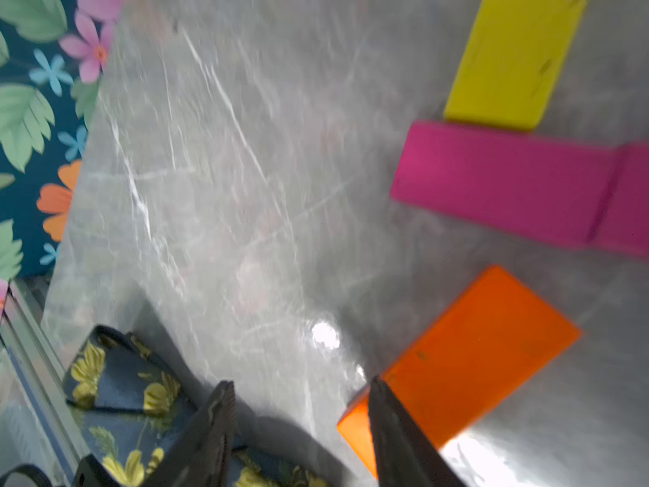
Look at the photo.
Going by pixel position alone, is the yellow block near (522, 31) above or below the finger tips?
The yellow block near (522, 31) appears above the finger tips in the picture.
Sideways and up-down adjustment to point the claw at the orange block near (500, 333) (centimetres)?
Slide 6.9 centimetres right and 2.1 centimetres up.
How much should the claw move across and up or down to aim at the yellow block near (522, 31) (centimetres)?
Adjust 7.4 centimetres right and 10.5 centimetres up.
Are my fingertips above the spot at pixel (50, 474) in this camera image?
Yes.
